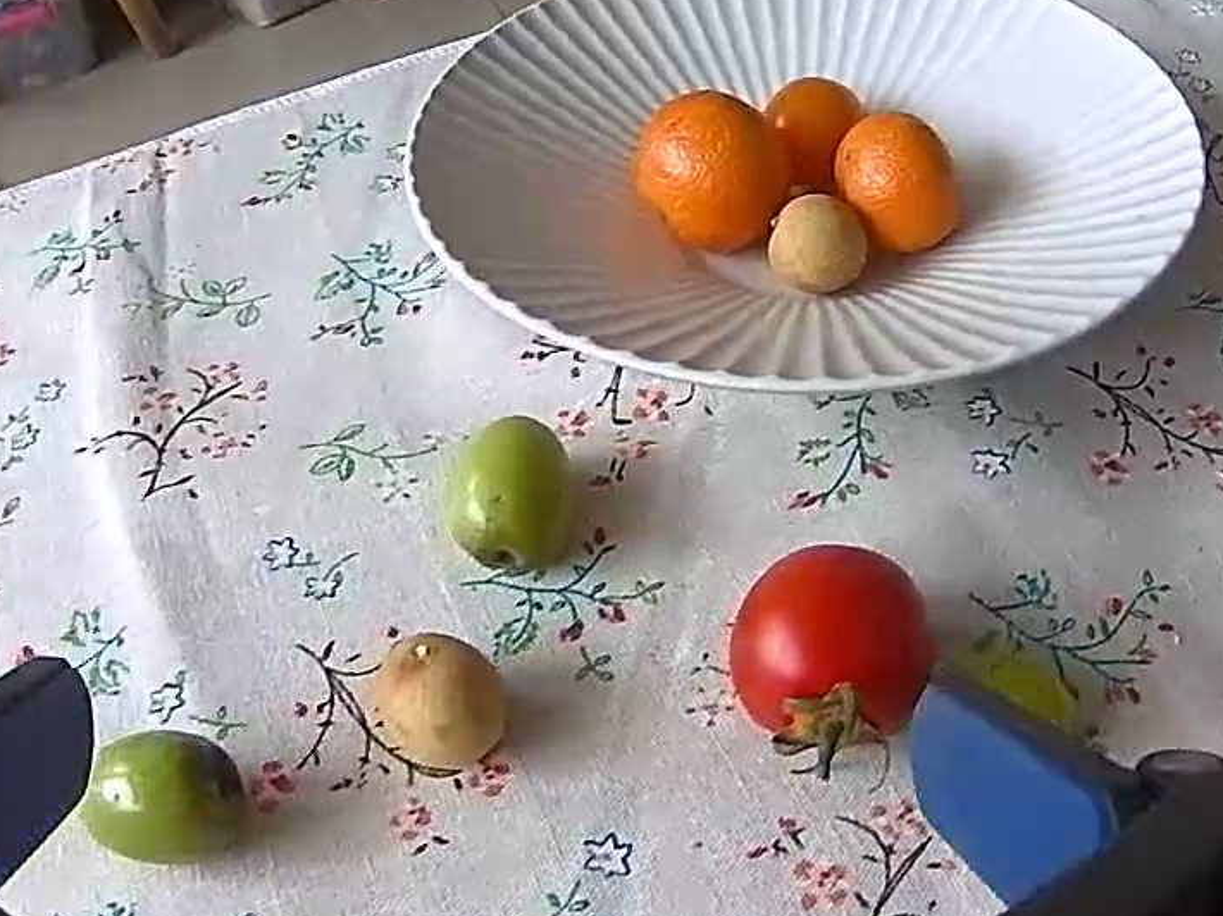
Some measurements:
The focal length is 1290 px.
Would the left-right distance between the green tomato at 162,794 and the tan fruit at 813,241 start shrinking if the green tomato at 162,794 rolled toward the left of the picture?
no
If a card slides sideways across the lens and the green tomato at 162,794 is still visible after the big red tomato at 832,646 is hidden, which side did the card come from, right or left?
right
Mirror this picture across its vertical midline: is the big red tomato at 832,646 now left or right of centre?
left
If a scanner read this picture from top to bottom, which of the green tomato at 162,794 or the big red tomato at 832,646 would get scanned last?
the green tomato
